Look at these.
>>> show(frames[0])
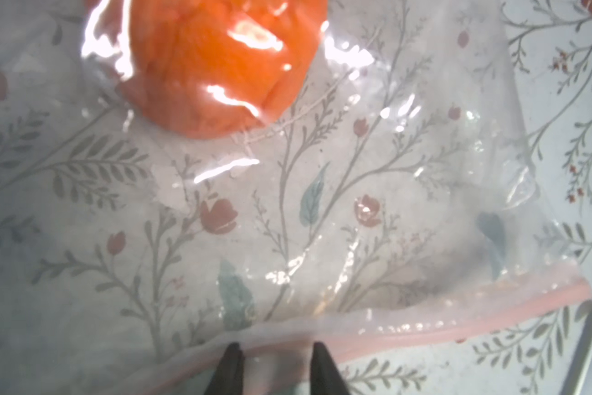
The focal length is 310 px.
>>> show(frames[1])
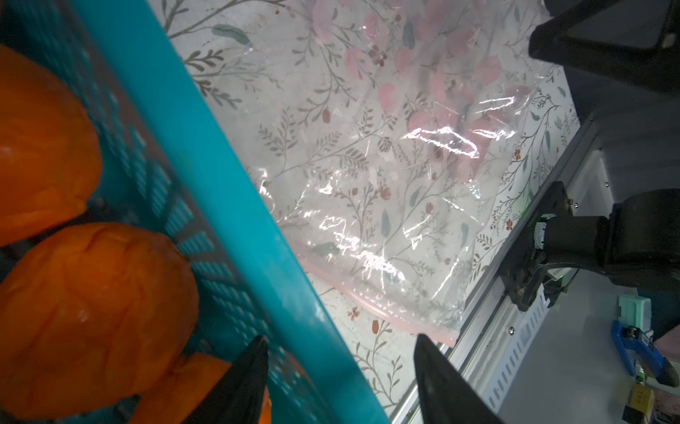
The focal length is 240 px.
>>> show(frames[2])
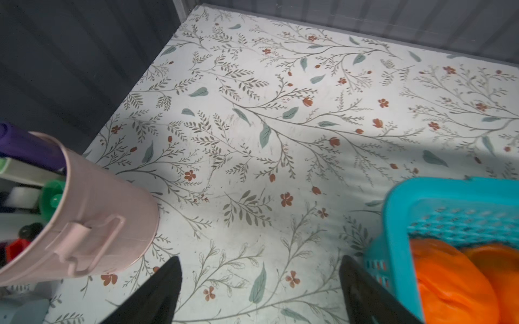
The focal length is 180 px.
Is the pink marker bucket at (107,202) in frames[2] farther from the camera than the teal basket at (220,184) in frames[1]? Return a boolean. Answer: true
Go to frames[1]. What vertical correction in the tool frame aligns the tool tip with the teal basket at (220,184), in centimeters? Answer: 6.3 cm up
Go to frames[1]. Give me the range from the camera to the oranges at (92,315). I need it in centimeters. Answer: 9.1 cm
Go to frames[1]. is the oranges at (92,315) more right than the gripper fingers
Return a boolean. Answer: false
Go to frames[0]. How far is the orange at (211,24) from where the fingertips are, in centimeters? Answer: 9.1 cm
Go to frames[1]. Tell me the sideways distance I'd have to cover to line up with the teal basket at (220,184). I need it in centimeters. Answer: 3.5 cm to the left
